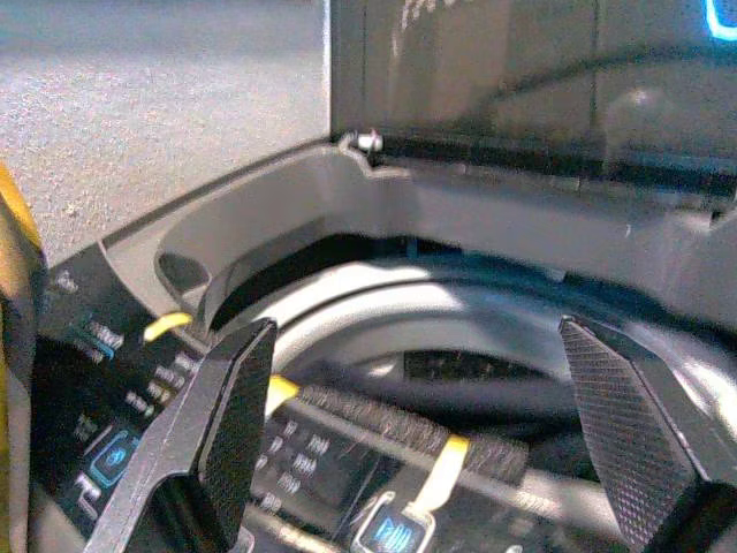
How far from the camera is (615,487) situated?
0.088 meters

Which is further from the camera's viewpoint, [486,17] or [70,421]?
[486,17]

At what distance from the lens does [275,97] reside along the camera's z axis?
0.629 m

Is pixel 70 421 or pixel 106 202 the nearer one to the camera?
pixel 70 421

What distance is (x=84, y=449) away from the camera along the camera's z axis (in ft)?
0.599

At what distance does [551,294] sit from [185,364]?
0.345 m

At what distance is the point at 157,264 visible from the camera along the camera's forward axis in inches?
12.14

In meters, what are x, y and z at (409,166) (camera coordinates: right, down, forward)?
(0.040, -0.101, 0.457)

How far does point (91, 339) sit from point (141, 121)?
13.31 inches

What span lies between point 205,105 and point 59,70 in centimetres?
15.5

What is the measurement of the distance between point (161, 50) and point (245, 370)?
0.510 metres

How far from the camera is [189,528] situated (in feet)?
0.234

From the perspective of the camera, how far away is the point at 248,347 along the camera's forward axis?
0.308 feet

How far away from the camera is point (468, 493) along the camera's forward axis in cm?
13.6

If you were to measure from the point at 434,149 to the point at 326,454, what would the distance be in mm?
352

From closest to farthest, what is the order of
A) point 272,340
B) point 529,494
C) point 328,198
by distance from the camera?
point 272,340
point 529,494
point 328,198

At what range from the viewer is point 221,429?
0.250ft

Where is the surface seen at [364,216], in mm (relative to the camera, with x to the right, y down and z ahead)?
(-5, -55, 485)

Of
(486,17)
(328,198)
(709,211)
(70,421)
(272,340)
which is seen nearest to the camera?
(272,340)

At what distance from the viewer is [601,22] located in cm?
35.1

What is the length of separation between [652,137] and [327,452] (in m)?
0.349

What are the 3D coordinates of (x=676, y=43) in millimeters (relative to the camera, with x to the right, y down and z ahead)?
(217, -159, 330)

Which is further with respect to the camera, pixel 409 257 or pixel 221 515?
pixel 409 257
